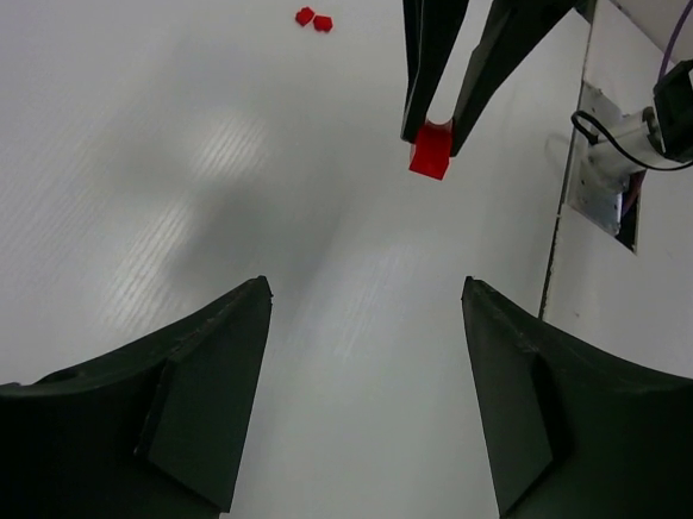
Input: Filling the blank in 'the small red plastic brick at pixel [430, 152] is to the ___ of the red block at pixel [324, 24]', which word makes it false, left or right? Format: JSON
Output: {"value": "left"}
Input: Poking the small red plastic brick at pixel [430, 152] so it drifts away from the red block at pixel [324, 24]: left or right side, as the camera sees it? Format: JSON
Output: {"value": "left"}
